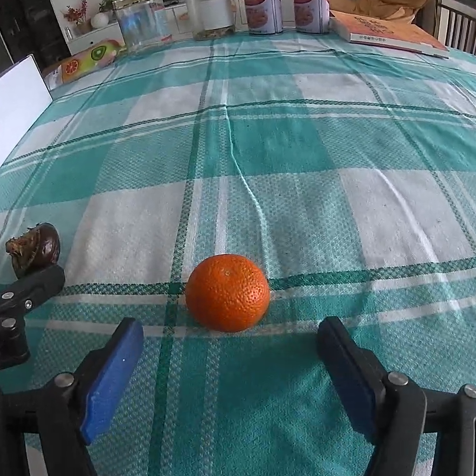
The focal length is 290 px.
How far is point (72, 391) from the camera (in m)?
0.064
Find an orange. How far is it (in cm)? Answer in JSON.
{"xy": [228, 294], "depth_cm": 10.9}
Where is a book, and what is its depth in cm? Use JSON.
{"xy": [356, 29], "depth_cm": 33.5}
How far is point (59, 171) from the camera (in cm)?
23.0
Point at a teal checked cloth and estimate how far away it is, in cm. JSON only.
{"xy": [400, 194], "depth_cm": 15.6}
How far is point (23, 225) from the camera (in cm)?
19.4
